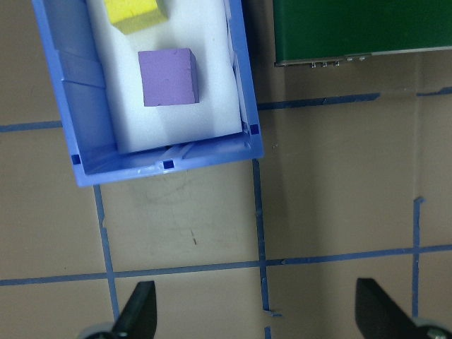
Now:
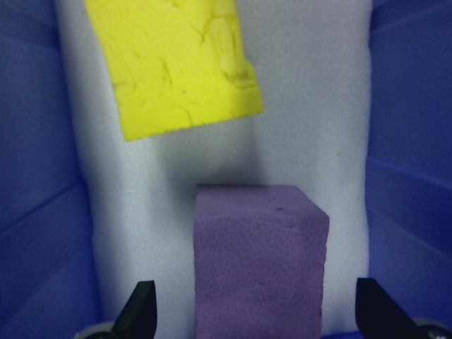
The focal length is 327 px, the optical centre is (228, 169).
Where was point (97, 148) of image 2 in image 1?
[106, 45]
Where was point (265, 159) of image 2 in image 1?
[180, 44]
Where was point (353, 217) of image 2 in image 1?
[226, 69]
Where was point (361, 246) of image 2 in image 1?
[232, 84]
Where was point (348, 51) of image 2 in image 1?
out of view
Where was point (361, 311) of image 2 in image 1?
on the gripper
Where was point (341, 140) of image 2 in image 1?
[214, 32]
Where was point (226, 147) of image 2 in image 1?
[162, 40]
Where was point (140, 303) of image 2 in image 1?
on the gripper
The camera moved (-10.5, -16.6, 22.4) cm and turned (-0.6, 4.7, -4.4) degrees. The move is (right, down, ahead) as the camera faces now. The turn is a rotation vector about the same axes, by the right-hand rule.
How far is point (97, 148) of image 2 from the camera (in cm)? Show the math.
In image 1: (106, 45)
Lens distortion: small
With the camera's turn undone = (106, 45) rotated by (0.6, -4.7, 4.4) degrees = (84, 26)
Disparity in y = 26 - 148 = -122 px
Pixels from centre = 26 - 169 = -143 px
Depth = (focal length * move down - pixels from centre * move ahead) / disparity = (327 * (-16.6) - (-143) * 22.4) / (-122) = (-5428.2 - (-3203.2)) / (-122) = -2225 / (-122) = 18.2 cm
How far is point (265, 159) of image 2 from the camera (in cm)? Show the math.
In image 1: (180, 44)
Lens distortion: small
With the camera's turn undone = (180, 44) rotated by (0.6, -4.7, 4.4) degrees = (162, 34)
Disparity in y = 34 - 159 = -125 px
Pixels from centre = 34 - 169 = -135 px
Depth = (focal length * move down - pixels from centre * move ahead) / disparity = (327 * (-16.6) - (-135) * 22.4) / (-125) = (-5428.2 - (-3024)) / (-125) = -2404.2 / (-125) = 19.2 cm
